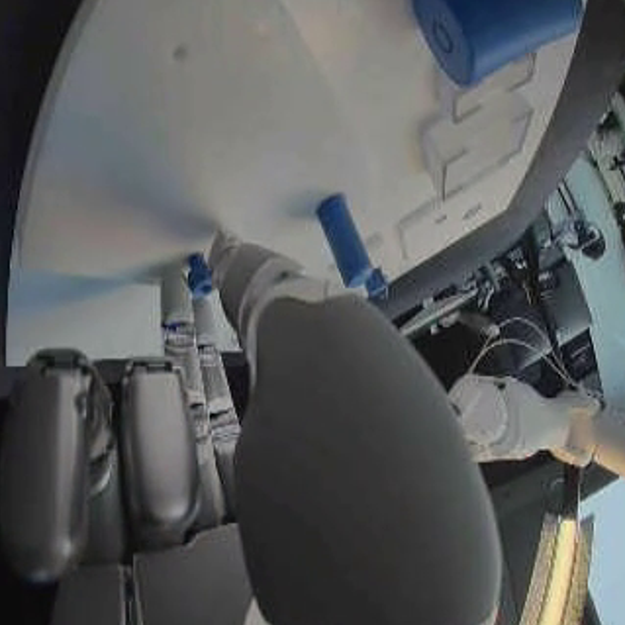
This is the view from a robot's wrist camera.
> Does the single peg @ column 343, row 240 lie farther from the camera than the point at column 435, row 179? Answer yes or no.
No.
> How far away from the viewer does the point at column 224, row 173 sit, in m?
0.103 m.
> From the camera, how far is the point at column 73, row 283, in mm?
94 mm.
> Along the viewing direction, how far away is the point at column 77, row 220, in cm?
7.2 cm.
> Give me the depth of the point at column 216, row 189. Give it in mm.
107 mm.
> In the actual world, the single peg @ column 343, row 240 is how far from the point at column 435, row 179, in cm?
8.3 cm.
